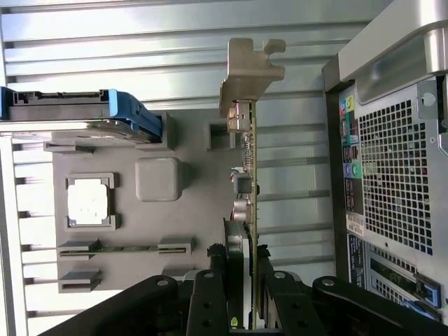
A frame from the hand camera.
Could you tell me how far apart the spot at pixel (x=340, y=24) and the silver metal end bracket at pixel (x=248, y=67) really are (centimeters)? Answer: 27.4 centimeters
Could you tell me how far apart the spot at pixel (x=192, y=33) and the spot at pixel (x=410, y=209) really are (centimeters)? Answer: 28.8 centimeters
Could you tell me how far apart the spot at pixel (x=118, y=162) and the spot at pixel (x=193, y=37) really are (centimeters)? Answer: 17.1 centimeters
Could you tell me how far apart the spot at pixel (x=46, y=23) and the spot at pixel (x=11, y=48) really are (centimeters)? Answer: 5.2 centimeters
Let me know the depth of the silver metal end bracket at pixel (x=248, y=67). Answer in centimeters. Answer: 11.9 centimeters
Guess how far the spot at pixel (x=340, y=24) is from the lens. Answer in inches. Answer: 12.7 inches
